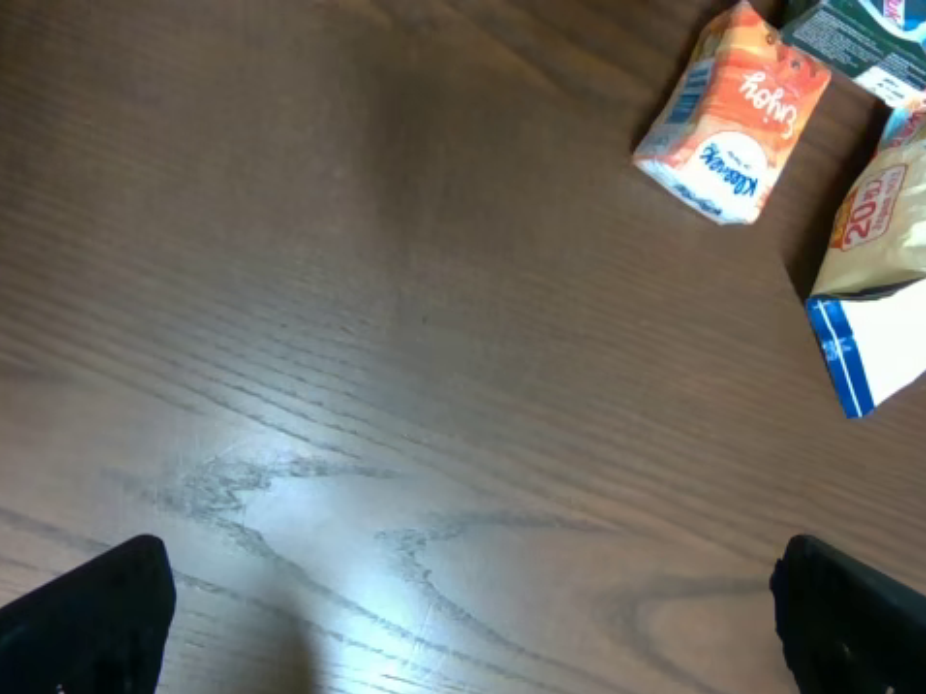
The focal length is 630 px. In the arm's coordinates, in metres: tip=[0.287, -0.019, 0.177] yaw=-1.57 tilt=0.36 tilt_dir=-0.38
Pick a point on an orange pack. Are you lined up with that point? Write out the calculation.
Orange pack: at (715, 148)
Going straight down, the gripper lands at: (405, 377)
Gap right in the picture ≈ 0.119 m
Gap up in the picture ≈ 0.096 m
Picture right, in the arm's axes = (cos(yaw), sin(yaw)) = (cos(-1.57), sin(-1.57)) = (0.001, -1.000)
Picture up, in the arm's axes = (-sin(yaw), cos(yaw)) = (1.000, 0.001)
Move = gap right × picture right + gap up × picture up = 0.119 × (0.001, -1.000) + 0.096 × (1.000, 0.001) = (0.096, -0.119) m
Target = tip + move = (0.287, -0.019) + (0.096, -0.119) = (0.383, -0.138) m
Length of the move = √(0.096² + (-0.119)²) = 0.153 m
Lined up (within 0.02 m)? 0.153 ≥ 0.02, so no
